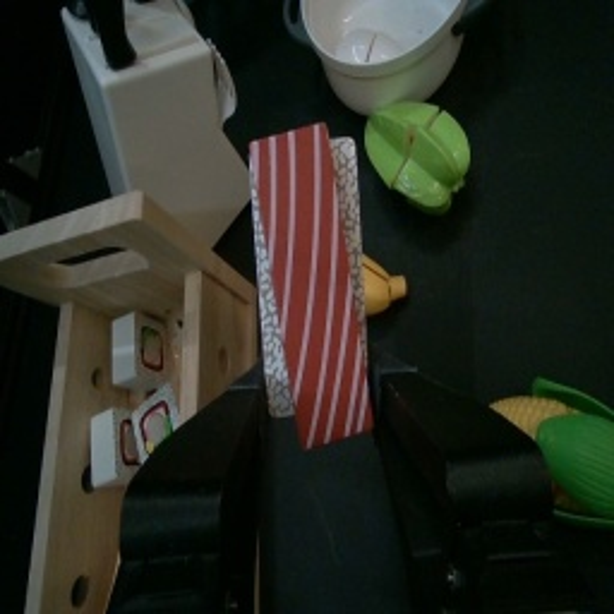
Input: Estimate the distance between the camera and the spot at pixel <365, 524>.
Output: Roughly 23.7 cm
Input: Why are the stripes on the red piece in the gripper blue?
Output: They aren't blue; they're white.
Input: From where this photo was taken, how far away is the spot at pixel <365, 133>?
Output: Roughly 27.3 cm
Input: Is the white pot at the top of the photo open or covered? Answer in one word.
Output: Open
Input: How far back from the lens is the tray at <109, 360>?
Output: Roughly 27.4 cm
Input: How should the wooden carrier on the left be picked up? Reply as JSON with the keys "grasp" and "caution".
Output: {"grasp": "hold it by the slotted wooden end panel", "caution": "keep it level so the small pieces inside don't fall out"}
